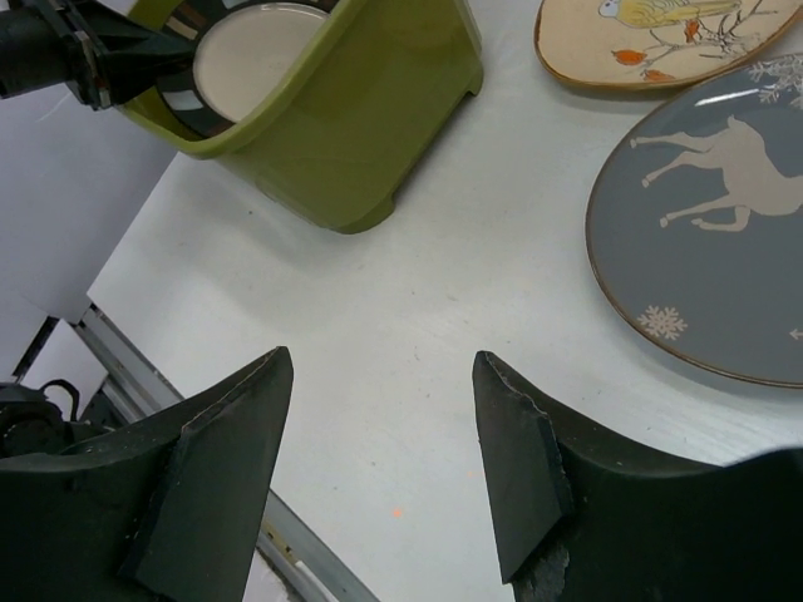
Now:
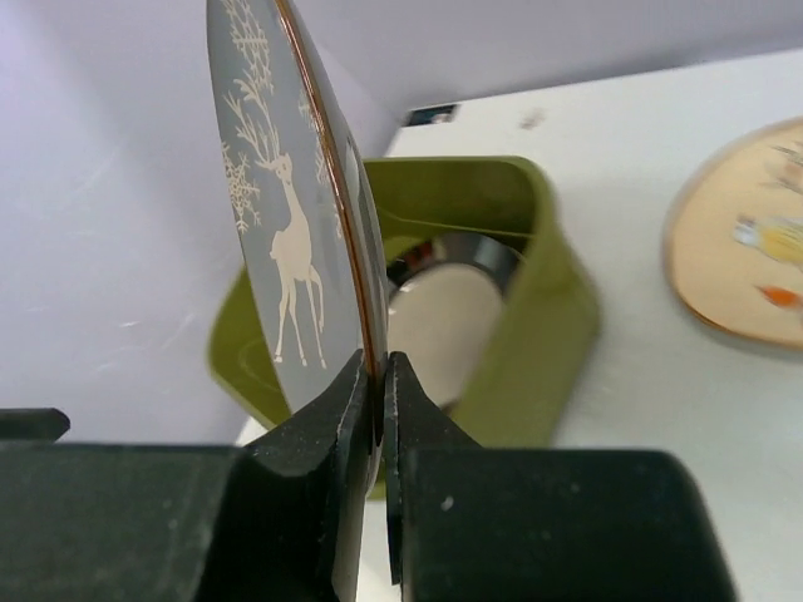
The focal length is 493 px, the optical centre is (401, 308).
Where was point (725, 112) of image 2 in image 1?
out of view
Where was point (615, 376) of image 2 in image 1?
[480, 139]
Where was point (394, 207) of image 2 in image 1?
out of view
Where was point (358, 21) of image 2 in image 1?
out of view
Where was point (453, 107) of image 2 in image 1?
out of view
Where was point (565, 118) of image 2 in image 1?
out of view
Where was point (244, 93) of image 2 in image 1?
out of view
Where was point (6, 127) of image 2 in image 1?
out of view
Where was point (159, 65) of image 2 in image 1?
out of view
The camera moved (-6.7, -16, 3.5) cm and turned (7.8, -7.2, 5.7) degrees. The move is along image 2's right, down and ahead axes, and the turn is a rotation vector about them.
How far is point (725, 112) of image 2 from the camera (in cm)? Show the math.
Match in image 1: out of view, so can't triangulate
Estimated depth: about 45.5 cm
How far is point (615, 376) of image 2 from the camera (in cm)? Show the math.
Match in image 1: (480, 139)
Lens distortion: small
Corrected for the turn = (480, 139) rotated by (-7.8, 7.2, -5.7) degrees = (527, 198)
Parallax in y = 198 - 376 = -178 px
Pixels from centre = 198 - 308 = -110 px
Depth = (focal length * move down - pixels from centre * move ahead) / parallax = (493 * (-16) - (-110) * 3.5) / (-178) = (-7888 - (-385)) / (-178) = -7503 / (-178) = 42.2 cm
